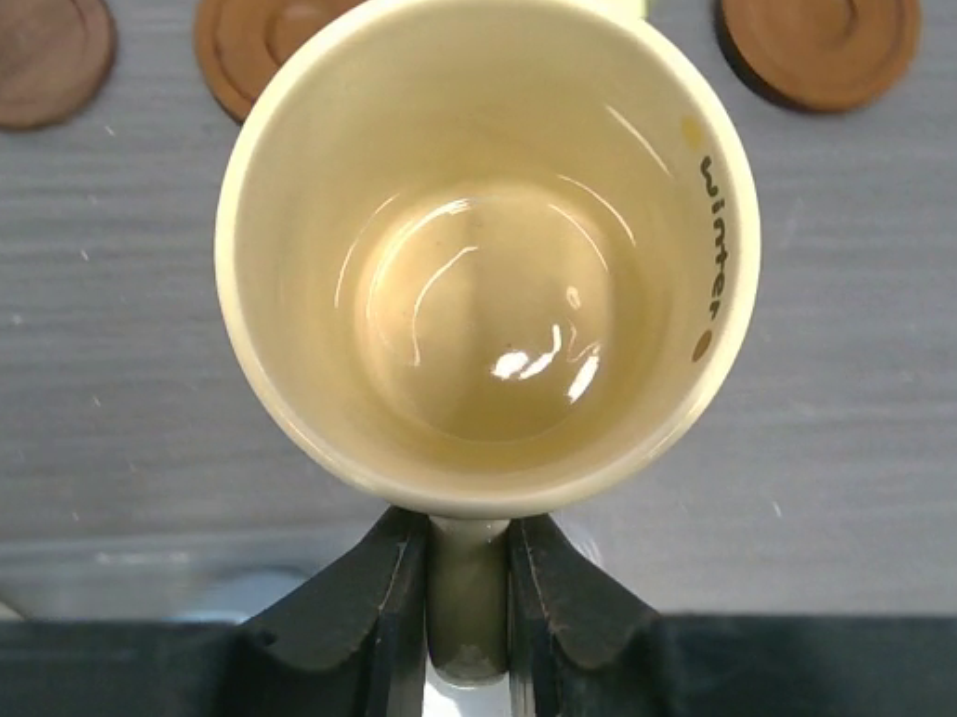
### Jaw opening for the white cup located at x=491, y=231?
around 7.5 cm

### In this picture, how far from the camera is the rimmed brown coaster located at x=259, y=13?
around 35.6 cm

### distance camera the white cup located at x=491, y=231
around 14.0 cm

